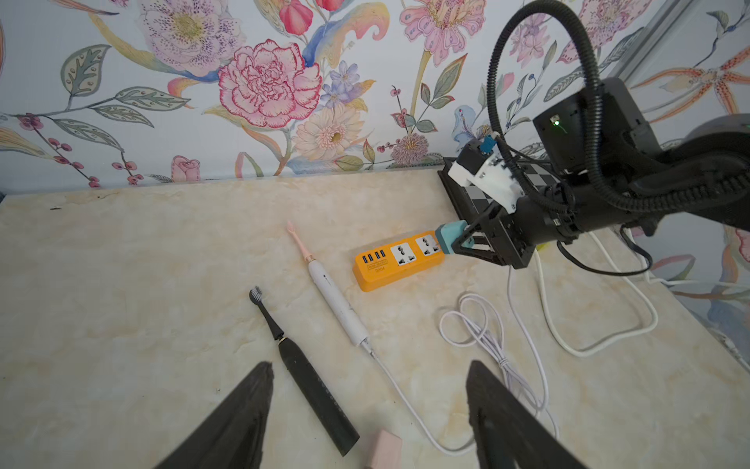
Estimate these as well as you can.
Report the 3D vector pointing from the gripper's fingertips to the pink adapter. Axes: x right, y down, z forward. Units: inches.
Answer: (0.6, 6.2, 6.7)
